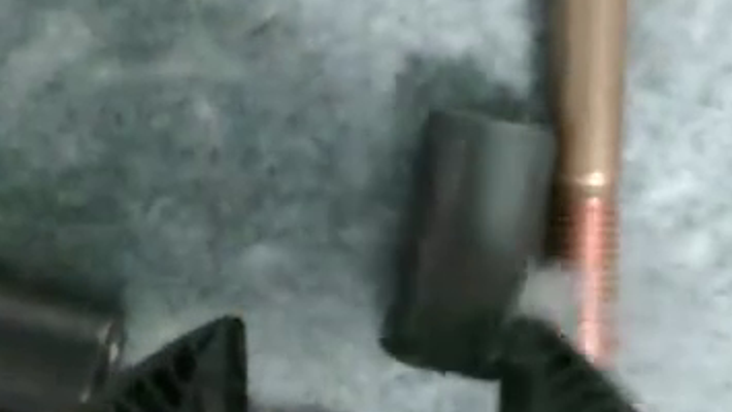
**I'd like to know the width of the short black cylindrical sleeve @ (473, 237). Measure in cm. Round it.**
2 centimetres

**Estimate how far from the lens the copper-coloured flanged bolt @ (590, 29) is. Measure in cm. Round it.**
12 centimetres

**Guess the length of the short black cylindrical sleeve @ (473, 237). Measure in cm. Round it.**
3 centimetres

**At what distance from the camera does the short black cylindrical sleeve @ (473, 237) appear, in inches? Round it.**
5 inches

